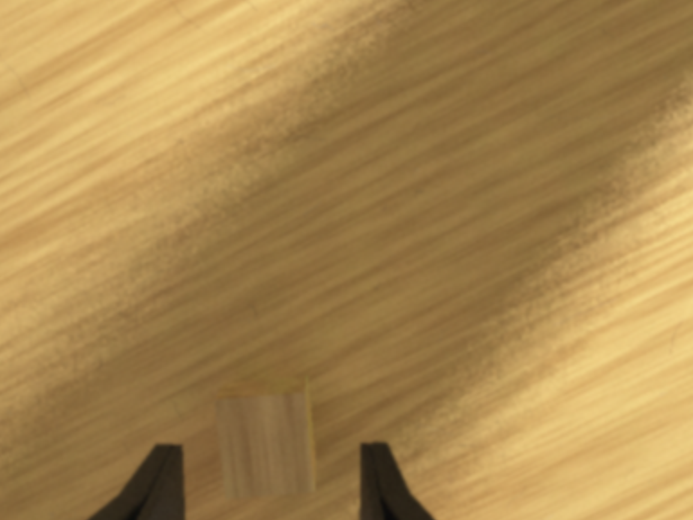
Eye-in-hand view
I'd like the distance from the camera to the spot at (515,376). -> 0.240 metres
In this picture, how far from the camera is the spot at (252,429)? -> 0.221 metres
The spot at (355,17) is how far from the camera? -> 0.227 metres
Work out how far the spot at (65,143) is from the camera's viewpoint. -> 0.230 metres
